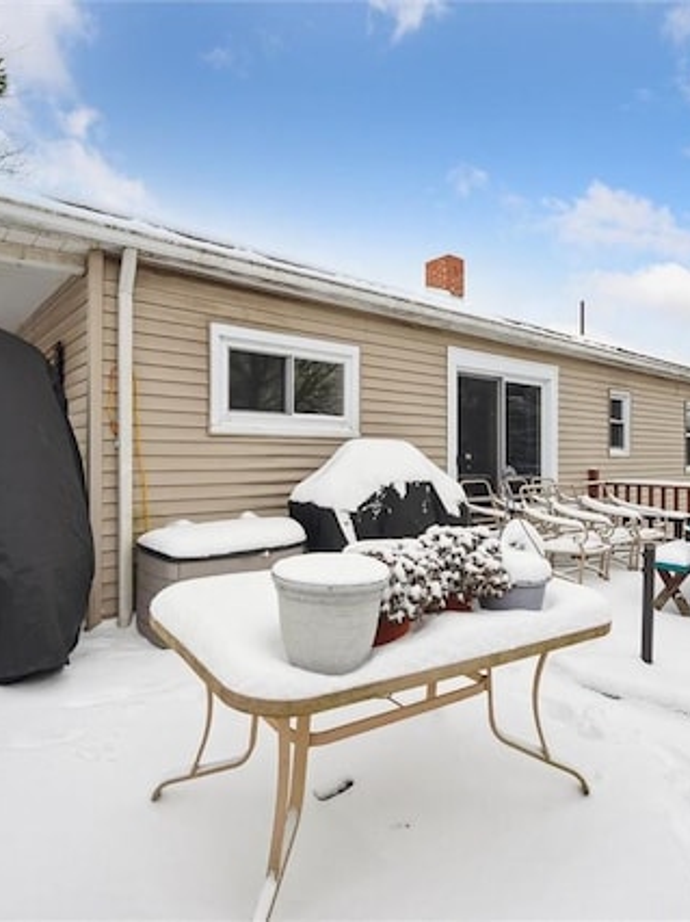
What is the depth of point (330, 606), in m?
1.362
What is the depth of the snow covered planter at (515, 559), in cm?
186.6
